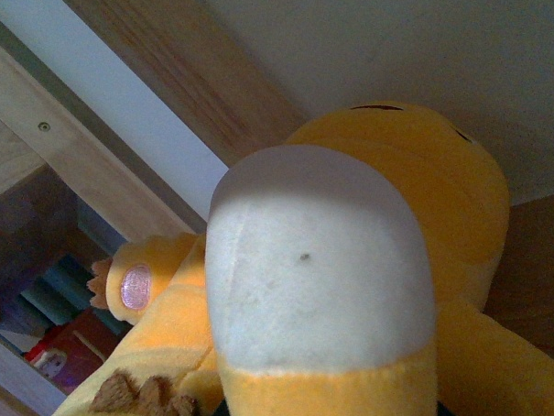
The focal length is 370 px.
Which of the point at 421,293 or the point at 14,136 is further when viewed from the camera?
the point at 14,136

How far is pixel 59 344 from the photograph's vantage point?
555mm

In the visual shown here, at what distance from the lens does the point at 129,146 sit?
1.531 feet

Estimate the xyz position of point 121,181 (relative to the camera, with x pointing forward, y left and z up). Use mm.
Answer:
(445, 191, 32)

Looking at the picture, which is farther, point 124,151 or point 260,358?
point 124,151

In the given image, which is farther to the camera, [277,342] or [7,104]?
[7,104]

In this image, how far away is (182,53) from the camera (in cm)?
22.4

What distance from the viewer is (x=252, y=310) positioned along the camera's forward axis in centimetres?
7.4

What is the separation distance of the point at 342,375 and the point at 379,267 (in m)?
0.02

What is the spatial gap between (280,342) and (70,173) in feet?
1.44

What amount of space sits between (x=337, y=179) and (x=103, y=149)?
42.8cm

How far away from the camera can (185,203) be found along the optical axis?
19.09 inches

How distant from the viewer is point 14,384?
0.35m

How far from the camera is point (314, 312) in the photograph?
0.231 ft

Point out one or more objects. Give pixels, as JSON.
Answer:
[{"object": "orange-yellow plush animal", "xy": [409, 222]}]

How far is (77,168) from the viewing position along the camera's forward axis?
42.9 cm

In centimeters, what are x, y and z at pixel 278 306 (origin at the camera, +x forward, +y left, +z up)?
(7.2, 0.0, -2.0)
